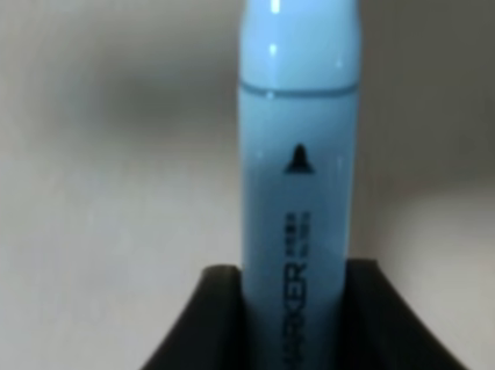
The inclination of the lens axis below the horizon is 57 deg.
